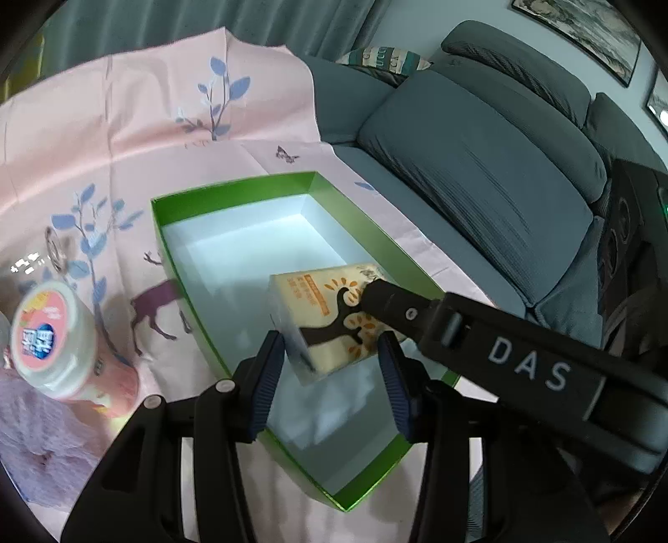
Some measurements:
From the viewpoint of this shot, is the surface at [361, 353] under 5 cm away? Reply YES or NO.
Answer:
NO
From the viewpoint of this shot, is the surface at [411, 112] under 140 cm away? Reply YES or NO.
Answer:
YES
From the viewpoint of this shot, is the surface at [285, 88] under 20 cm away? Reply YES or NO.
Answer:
NO
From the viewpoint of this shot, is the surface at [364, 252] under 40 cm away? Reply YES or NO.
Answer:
YES
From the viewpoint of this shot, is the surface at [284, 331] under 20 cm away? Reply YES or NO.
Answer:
YES
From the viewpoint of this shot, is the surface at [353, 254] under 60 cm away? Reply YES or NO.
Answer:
YES
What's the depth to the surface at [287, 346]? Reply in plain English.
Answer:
Somewhere near 12 cm.
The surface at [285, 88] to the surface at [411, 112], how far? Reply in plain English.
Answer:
The distance is about 34 cm.
